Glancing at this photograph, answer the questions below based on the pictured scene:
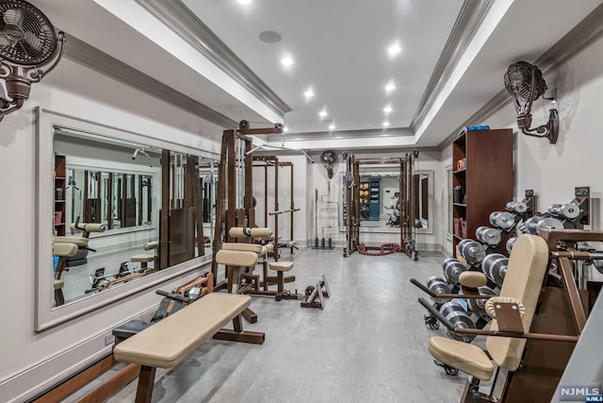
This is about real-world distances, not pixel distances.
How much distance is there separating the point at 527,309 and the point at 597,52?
2.00m

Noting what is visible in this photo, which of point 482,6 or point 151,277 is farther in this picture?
point 151,277

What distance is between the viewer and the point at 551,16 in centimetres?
209

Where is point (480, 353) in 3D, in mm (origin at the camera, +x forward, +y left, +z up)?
(1766, -1081, -918)

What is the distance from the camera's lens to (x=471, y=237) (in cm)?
353

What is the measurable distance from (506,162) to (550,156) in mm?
698

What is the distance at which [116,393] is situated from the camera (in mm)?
2191

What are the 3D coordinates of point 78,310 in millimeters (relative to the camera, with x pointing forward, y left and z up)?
(2438, 1862, -906)

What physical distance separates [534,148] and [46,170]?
443cm

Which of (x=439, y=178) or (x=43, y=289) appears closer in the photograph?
(x=43, y=289)

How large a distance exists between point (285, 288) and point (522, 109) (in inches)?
149

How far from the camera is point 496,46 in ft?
8.33

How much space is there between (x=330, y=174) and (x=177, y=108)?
509cm

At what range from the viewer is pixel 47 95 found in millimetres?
2221

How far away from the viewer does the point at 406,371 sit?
246 centimetres

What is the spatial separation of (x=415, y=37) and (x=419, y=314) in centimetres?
320

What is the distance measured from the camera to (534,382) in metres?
1.58

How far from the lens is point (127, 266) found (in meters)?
3.16

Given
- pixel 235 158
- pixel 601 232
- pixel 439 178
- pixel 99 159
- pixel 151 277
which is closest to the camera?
pixel 601 232

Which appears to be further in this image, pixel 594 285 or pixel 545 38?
pixel 545 38

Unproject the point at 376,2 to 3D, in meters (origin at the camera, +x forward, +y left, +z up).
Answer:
(2.56, -0.66, 1.75)

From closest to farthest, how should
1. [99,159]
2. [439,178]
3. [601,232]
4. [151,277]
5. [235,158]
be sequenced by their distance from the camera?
[601,232] < [99,159] < [151,277] < [235,158] < [439,178]

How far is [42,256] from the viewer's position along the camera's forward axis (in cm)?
219
